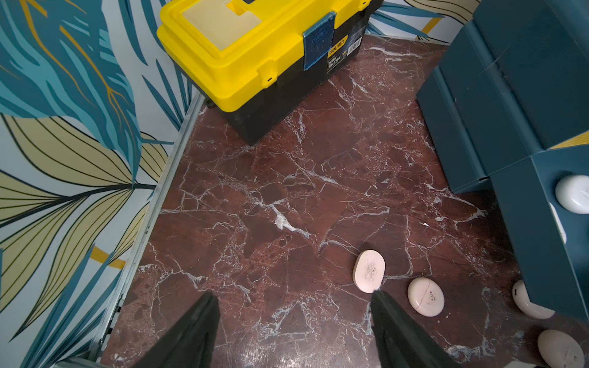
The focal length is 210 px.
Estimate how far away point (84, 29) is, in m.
0.271
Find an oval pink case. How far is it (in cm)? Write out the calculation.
Pixel: (368, 271)
Edges: (354, 267), (383, 275)
Span in pixels = √((383 - 354)² + (275 - 267)²) = 30 px
True span ≈ 4.5 cm
Distance from the camera = focal length · true span / span in pixels = 210 · 4.5 / 30 = 31.5 cm
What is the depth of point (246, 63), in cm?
25.8
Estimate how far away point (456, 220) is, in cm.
35.6
